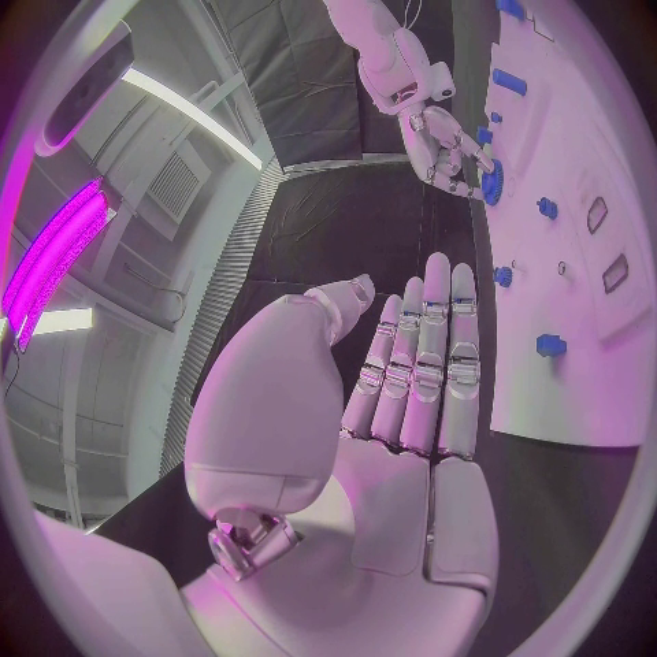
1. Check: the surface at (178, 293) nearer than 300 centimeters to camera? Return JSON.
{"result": true}
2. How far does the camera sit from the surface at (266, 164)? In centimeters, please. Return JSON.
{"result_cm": 159.4}
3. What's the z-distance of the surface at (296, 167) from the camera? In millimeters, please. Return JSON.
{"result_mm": 1354}
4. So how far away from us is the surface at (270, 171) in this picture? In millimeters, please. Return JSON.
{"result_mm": 1514}
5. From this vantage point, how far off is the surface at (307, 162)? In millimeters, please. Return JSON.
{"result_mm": 1229}
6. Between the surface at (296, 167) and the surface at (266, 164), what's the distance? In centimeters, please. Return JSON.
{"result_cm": 52.6}
